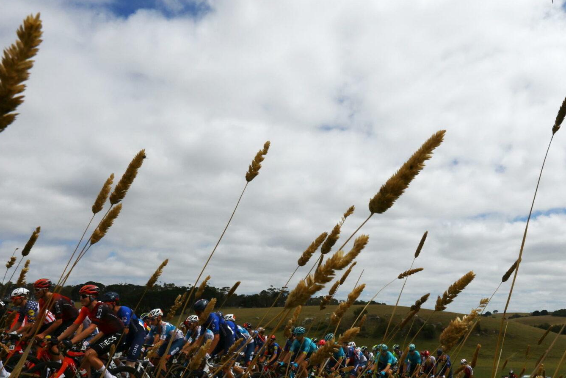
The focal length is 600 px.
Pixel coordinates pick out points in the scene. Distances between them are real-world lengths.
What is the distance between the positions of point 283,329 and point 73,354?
7579 mm

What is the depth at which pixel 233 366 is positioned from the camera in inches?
93.5

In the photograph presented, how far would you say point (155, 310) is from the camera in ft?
38.9

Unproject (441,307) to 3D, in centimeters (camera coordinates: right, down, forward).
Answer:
(57, 43, 214)

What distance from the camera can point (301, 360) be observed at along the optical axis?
8.70ft

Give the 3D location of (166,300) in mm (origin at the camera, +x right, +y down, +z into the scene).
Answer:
(-908, 873, 4633)

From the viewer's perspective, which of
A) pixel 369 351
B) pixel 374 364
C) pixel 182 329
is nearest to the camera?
pixel 374 364

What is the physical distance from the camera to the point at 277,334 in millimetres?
2350

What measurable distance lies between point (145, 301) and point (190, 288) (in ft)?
1.31

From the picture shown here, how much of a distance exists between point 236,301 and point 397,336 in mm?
1242

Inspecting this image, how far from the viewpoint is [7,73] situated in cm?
88

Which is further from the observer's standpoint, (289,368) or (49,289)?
(289,368)

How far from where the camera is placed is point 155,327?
439cm

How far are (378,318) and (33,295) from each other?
275cm

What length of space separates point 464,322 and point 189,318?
416 inches

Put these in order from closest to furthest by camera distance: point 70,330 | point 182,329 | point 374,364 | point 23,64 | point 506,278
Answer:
1. point 23,64
2. point 506,278
3. point 374,364
4. point 182,329
5. point 70,330

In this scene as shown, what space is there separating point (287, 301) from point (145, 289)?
3.46 ft

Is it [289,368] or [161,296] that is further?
[161,296]

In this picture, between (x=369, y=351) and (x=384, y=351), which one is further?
(x=369, y=351)

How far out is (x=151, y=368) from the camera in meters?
4.68

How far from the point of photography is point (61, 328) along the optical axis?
9215 mm

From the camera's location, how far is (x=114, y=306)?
32.9 ft

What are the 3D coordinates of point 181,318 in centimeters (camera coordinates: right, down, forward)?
(-43, 55, 251)
